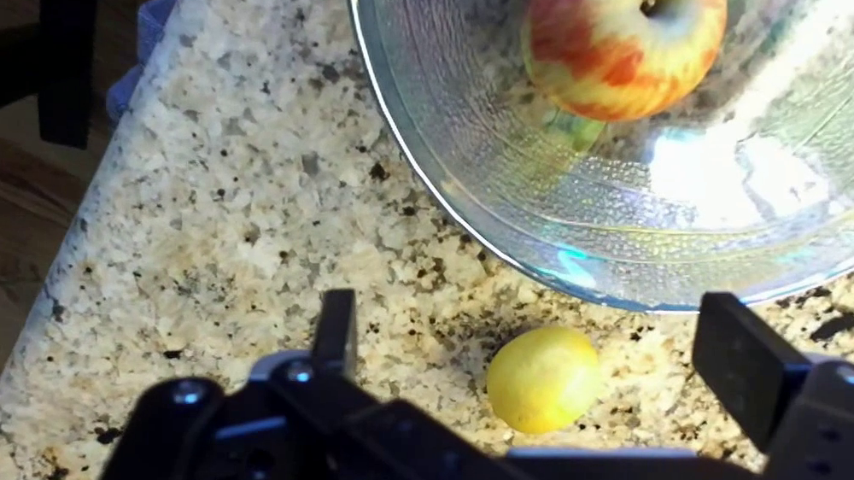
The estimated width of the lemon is 3 inches.
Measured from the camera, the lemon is 14 inches away.
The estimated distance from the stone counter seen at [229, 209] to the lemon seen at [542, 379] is 8 inches.
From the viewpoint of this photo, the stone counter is 14 inches away.
